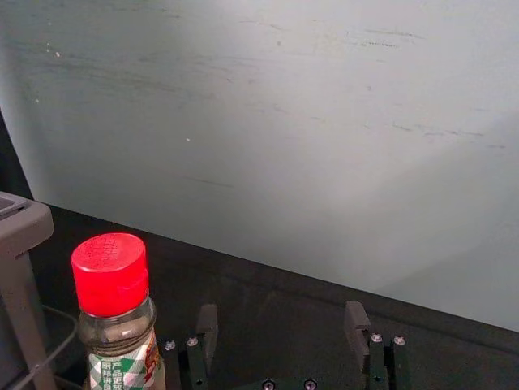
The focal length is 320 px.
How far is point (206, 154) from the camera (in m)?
0.693
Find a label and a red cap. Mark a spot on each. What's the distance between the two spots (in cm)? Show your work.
Label: at (128, 371), depth ≈ 15.3 cm
Red cap: at (109, 262), depth ≈ 13.1 cm
Difference across the image ≈ 5.8 cm
Depth difference = 15.3 - 13.1 = 2.2 cm
Distance = √(difference across the image² + depth difference²) = √(5.8² + 2.2²) = 6.2 cm
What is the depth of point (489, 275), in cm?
62.3
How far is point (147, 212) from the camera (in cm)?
80.8
